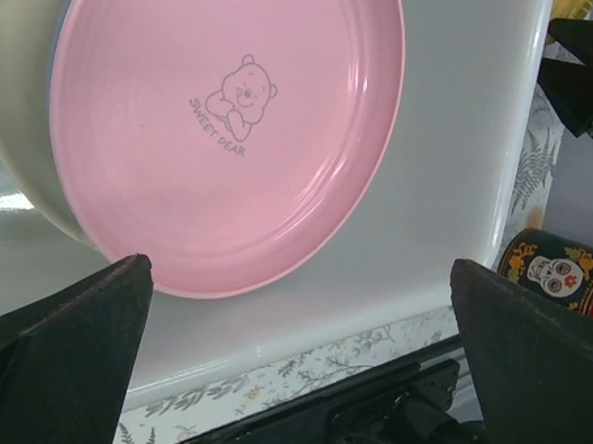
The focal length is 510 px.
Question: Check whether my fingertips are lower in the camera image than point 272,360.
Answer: no

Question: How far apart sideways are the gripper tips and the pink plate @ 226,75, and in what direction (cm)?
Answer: left 3.6 cm

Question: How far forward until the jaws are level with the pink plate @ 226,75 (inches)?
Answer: approximately 4.8 in

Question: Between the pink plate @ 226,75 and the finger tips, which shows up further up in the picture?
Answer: the pink plate @ 226,75

